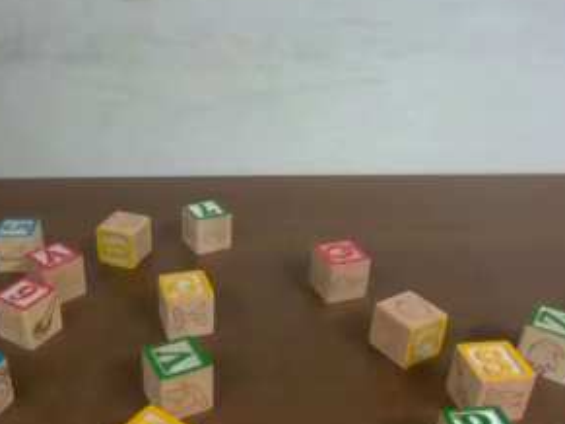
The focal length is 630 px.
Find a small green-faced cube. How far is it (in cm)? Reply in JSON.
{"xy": [175, 358], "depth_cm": 33.9}
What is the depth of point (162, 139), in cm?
61.1
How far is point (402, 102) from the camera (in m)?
0.592
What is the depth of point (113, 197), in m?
0.589
